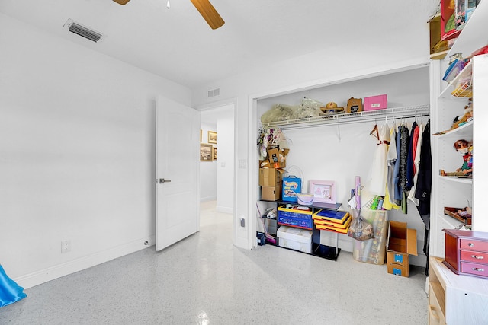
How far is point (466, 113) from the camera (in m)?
1.378
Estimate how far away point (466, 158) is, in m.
1.525
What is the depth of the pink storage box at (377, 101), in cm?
233.0
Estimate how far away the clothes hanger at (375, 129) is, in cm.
241.2
